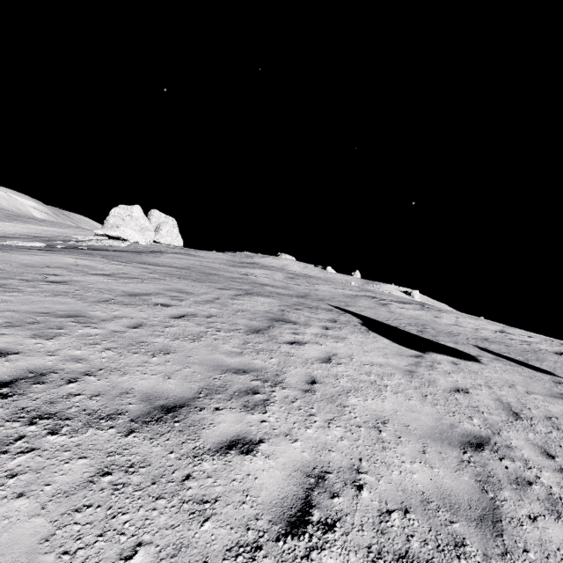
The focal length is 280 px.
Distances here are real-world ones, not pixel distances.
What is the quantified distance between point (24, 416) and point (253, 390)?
2.98 metres

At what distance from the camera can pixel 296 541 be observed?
255 cm

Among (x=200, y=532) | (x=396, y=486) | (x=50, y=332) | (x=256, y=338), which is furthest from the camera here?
(x=256, y=338)

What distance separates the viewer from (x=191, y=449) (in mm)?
3314

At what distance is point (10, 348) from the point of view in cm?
455

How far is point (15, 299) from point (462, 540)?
910 centimetres

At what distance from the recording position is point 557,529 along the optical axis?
130 inches

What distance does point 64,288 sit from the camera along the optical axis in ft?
26.2

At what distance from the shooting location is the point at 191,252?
41.4m

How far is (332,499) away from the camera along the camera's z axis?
10.0ft

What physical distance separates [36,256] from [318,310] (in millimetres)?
11627

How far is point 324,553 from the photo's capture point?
2.50 metres

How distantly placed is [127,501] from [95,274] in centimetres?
965

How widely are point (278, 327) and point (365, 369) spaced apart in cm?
290

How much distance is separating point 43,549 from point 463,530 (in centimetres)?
390

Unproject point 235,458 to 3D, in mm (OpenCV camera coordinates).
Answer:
(-545, 2092, 3322)

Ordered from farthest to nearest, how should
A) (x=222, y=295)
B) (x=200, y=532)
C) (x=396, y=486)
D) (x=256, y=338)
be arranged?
(x=222, y=295)
(x=256, y=338)
(x=396, y=486)
(x=200, y=532)

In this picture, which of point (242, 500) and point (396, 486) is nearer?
point (242, 500)

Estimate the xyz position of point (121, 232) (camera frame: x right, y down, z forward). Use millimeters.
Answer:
(-21801, -6667, 38438)

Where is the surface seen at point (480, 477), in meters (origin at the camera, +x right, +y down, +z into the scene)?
(2.76, 2.71, 3.89)

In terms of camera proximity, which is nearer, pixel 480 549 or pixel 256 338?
pixel 480 549

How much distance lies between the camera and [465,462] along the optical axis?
13.6 ft

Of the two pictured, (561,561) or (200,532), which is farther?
(561,561)
